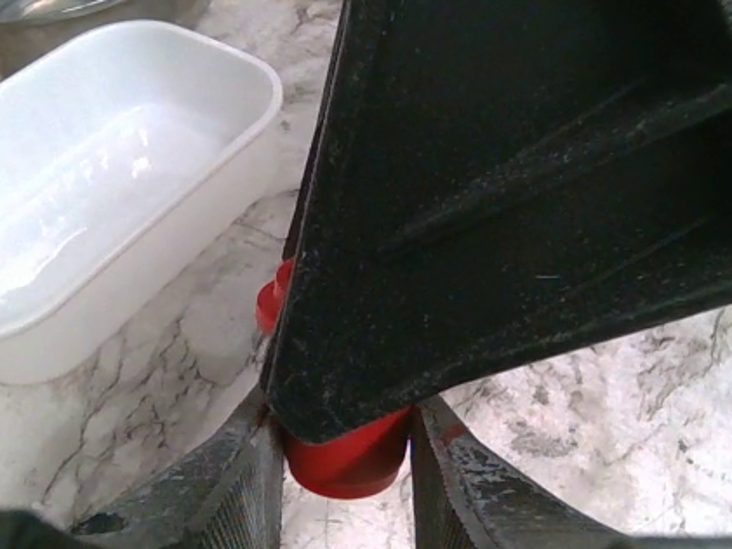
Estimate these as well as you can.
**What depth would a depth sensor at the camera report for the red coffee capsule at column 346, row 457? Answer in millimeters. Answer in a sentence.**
The distance from the camera to the red coffee capsule at column 346, row 457 is 128 millimeters.

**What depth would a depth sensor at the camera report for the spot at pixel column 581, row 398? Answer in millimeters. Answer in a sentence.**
The distance from the camera to the spot at pixel column 581, row 398 is 343 millimeters.

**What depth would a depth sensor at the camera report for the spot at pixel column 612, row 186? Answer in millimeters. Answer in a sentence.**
The distance from the camera to the spot at pixel column 612, row 186 is 91 millimeters.

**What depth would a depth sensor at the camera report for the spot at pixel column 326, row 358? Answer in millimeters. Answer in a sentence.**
The distance from the camera to the spot at pixel column 326, row 358 is 103 millimeters.

